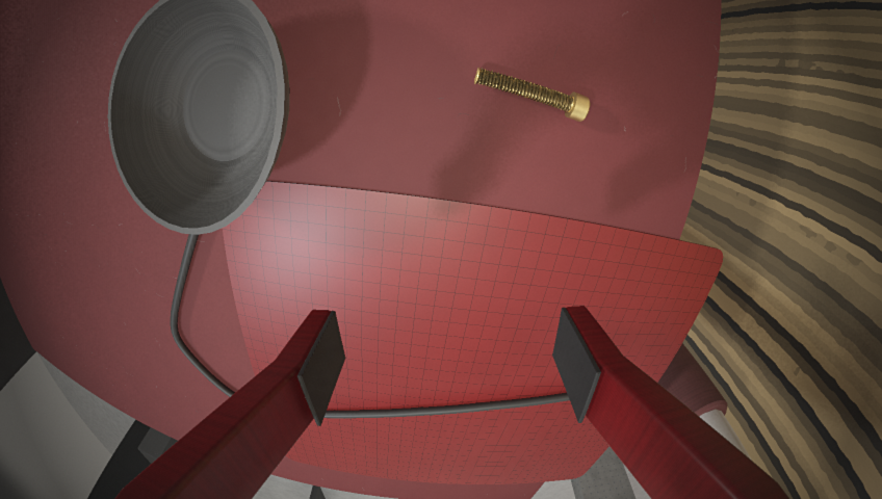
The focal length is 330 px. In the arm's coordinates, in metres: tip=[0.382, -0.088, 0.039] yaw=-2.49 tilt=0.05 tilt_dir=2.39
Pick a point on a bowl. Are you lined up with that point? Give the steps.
Bowl: pixel (199, 111)
Going straight down, the gripper lands at: (446, 249)
Error right in the picture ~ -0.127 m
Error up in the picture ~ 0.083 m
Picture right, in the arm's axes = (cos(yaw), sin(yaw)) = (cos(-2.49), sin(-2.49)) = (-0.795, -0.606)
Picture up, in the arm's axes = (-sin(yaw), cos(yaw)) = (0.606, -0.795)
Move = error right * picture right + error up * picture up = -0.127 * (-0.795, -0.606) + 0.083 * (0.606, -0.795) = (0.151, 0.011) m
Goal = tip + move = (0.382, -0.088) + (0.151, 0.011) = (0.533, -0.077) m
Length of the move = sqrt(0.151**2 + 0.011**2) = 0.151 m
Lined up (within 0.02 m)? 0.151 >= 0.02, so no
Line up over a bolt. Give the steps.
Bolt: pixel (570, 104)
Going straight down, the gripper lands at: (446, 249)
Error right in the picture ~ 0.055 m
Error up in the picture ~ 0.072 m
Picture right, in the arm's axes = (cos(yaw), sin(yaw)) = (cos(-2.49), sin(-2.49)) = (-0.795, -0.606)
Picture up, in the arm's axes = (-sin(yaw), cos(yaw)) = (0.606, -0.795)
Move = error right * picture right + error up * picture up = 0.055 * (-0.795, -0.606) + 0.072 * (0.606, -0.795) = (0.000, -0.091) m
Goal = tip + move = (0.382, -0.088) + (0.000, -0.091) = (0.382, -0.179) m
Length of the move = sqrt(0.000**2 + (-0.091)**2) = 0.091 m
Lined up before moving (within 0.02 m)? 0.091 >= 0.02, so no
